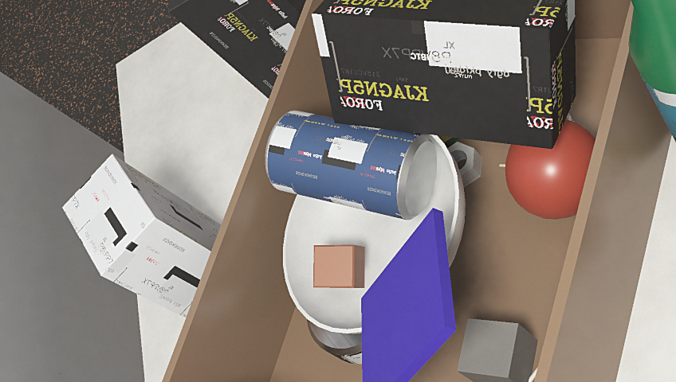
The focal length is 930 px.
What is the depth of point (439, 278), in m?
0.586
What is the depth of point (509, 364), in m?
0.655
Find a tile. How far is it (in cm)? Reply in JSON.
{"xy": [408, 306], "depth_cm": 61.3}
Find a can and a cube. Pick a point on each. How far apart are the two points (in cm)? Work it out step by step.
Can: pixel (351, 164), depth ≈ 69.1 cm
Cube: pixel (339, 266), depth ≈ 72.3 cm
Offset in the image plane ≈ 7.9 cm
Depth offset = 72.3 − 69.1 = 3.2 cm
Distance = √(offset in the image plane² + depth offset²) = √(7.9² + 3.2²) = 8.5 cm
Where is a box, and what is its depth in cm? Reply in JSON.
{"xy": [143, 235], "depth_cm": 72.5}
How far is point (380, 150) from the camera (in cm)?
68.5
